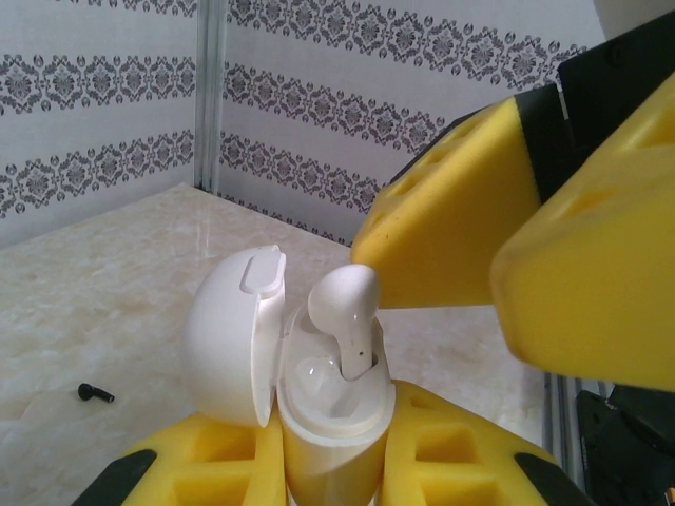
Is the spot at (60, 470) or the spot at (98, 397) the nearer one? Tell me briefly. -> It looks like the spot at (60, 470) is nearer.
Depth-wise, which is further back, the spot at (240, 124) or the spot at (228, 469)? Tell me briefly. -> The spot at (240, 124), by depth.
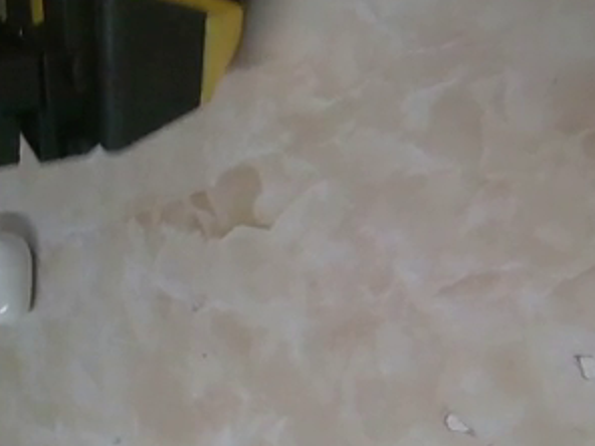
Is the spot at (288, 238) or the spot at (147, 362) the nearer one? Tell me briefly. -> It looks like the spot at (288, 238) is nearer.
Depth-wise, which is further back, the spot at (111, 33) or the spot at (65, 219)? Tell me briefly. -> The spot at (65, 219), by depth.
